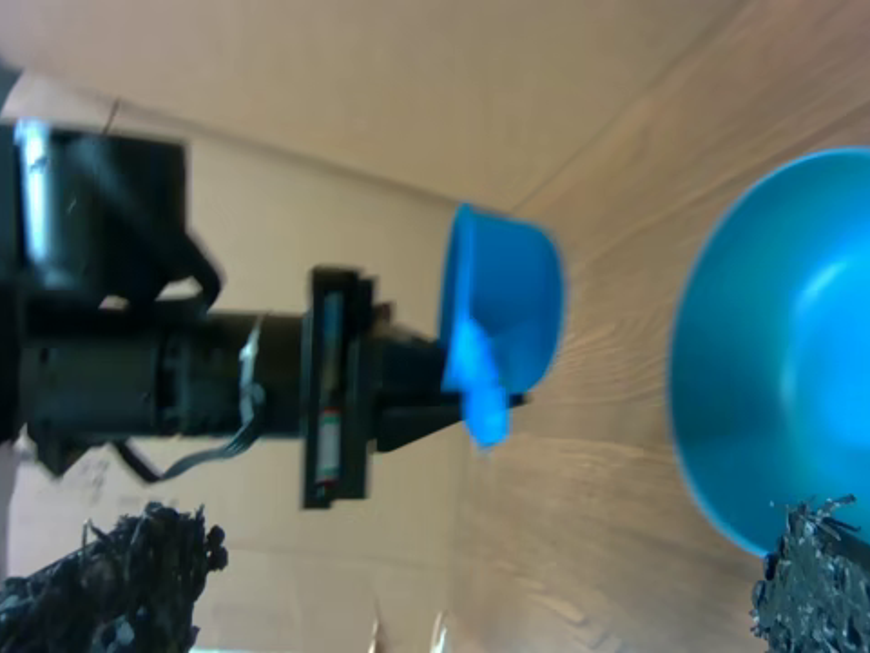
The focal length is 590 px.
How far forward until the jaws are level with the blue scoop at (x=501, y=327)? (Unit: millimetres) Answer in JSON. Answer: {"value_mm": 141}
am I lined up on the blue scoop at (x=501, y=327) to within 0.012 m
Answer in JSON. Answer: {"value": false}
